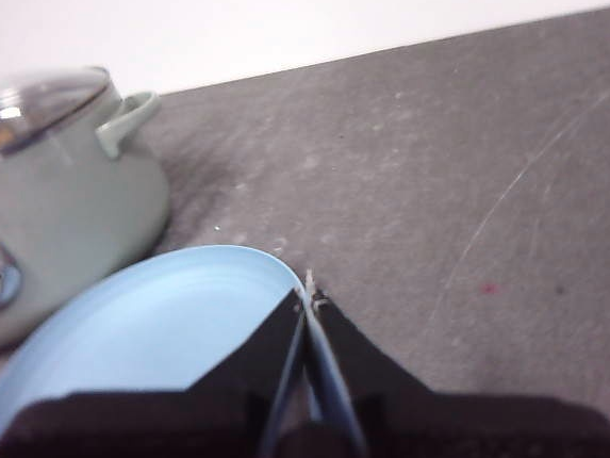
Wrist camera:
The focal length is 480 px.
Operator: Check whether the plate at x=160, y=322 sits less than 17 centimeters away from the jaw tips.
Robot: no
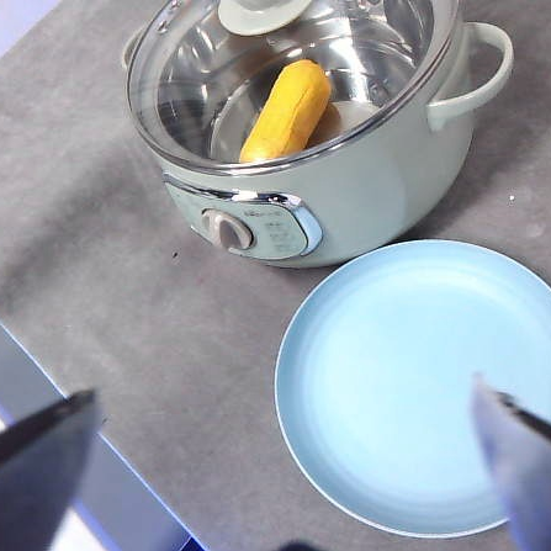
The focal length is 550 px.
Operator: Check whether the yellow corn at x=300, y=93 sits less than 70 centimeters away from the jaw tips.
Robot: yes
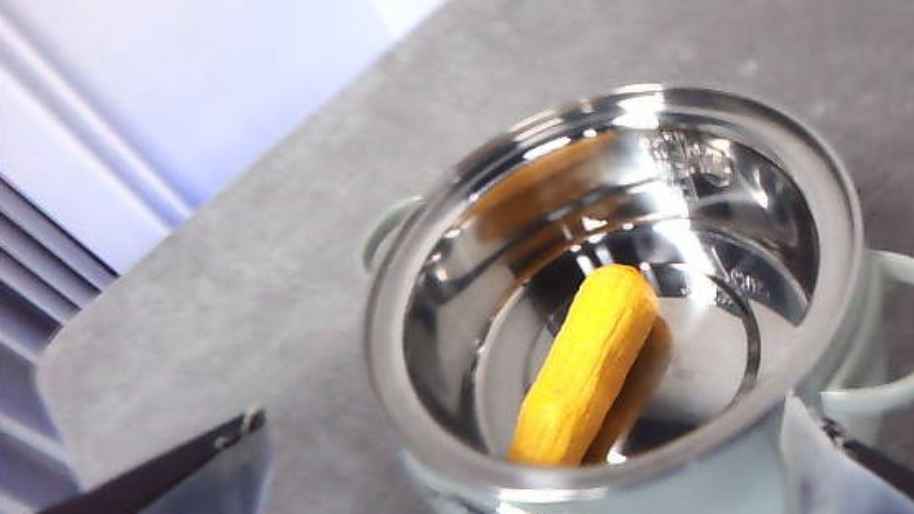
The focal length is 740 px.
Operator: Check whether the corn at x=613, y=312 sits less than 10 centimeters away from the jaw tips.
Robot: no
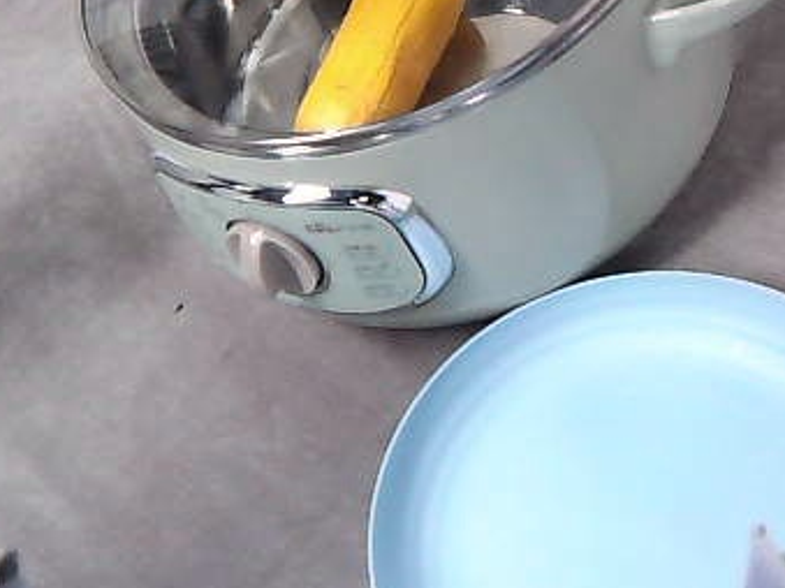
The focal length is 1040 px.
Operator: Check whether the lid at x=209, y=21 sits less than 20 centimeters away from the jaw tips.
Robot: no
